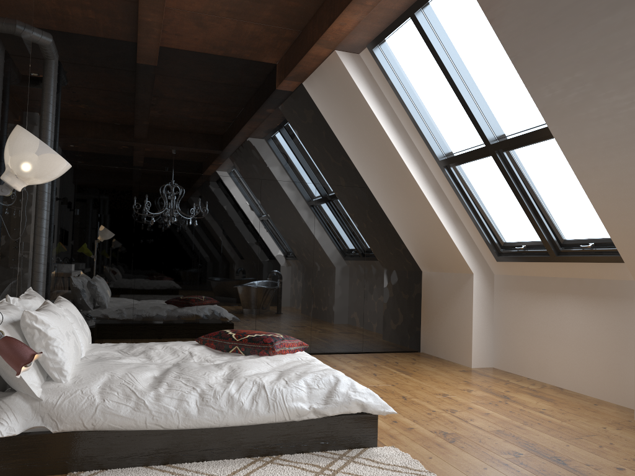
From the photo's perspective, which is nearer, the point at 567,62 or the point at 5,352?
the point at 5,352

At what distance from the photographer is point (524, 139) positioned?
4.34 meters

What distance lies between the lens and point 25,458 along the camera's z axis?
2.58m

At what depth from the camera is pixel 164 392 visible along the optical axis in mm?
2869

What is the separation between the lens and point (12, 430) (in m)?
2.52

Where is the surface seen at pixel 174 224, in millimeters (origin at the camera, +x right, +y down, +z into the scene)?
(-1550, -151, 5964)

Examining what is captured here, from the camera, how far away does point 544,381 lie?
5184mm

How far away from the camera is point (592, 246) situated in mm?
4545

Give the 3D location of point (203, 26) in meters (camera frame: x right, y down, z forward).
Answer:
(-1.14, -2.09, 5.46)

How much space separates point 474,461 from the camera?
2998 mm

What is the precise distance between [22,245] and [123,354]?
244 cm

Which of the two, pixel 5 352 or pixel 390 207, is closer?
pixel 5 352

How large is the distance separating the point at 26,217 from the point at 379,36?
388 centimetres

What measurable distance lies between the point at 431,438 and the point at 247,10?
3.97m

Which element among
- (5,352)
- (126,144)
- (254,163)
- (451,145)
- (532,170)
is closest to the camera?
(5,352)

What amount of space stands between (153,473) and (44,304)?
1.32 metres

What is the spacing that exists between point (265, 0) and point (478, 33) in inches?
74.7

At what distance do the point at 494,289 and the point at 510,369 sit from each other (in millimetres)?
852

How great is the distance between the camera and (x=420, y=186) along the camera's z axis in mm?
5717

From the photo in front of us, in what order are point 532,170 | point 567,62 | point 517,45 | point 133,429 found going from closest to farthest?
point 133,429, point 567,62, point 517,45, point 532,170

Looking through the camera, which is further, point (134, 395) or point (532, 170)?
point (532, 170)

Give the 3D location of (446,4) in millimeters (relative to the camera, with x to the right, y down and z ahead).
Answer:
(1004, -1813, 4270)

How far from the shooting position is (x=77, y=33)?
18.8ft
